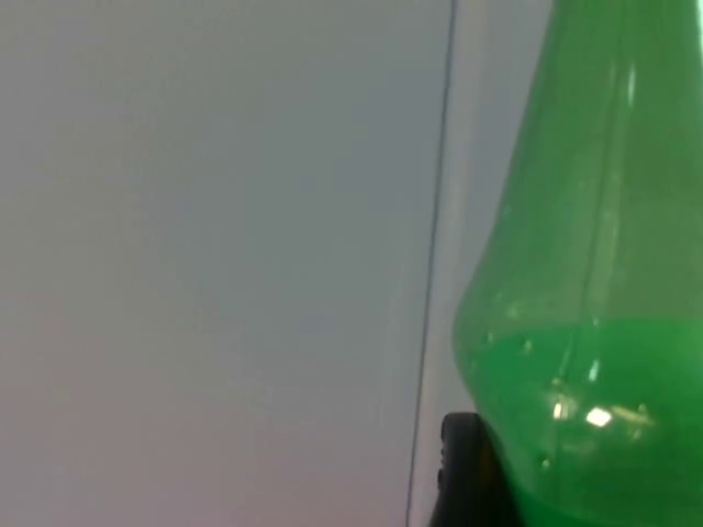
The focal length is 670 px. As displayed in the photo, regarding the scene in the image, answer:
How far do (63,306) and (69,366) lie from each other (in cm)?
3.3

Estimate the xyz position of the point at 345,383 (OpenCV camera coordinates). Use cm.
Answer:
(-0.7, 6.8, 42.1)

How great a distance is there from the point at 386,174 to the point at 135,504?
0.771 feet

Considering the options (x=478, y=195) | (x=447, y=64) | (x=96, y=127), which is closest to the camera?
(x=96, y=127)

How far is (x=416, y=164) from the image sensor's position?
36.3 centimetres

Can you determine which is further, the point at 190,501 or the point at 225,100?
the point at 190,501

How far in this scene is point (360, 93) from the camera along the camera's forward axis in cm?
33.1

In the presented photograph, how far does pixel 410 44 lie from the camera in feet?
1.08

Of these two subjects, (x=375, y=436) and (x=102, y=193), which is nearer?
(x=102, y=193)

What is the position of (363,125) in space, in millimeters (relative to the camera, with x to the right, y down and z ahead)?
(4, -76, 339)

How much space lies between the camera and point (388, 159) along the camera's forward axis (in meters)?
0.35

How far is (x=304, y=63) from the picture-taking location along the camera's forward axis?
313mm

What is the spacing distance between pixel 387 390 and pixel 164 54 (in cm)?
24.8

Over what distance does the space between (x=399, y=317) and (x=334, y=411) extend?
0.07 meters

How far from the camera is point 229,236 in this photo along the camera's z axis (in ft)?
1.11

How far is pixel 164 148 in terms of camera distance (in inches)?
12.08

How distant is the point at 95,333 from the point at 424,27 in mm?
219

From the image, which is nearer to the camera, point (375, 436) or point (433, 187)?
point (433, 187)

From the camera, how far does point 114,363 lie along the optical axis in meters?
0.34

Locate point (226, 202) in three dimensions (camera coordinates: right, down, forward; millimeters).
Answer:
(-63, -36, 331)

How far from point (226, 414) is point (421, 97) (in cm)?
20.7

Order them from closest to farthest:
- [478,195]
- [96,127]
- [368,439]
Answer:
[96,127] < [478,195] < [368,439]

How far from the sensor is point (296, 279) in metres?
0.37
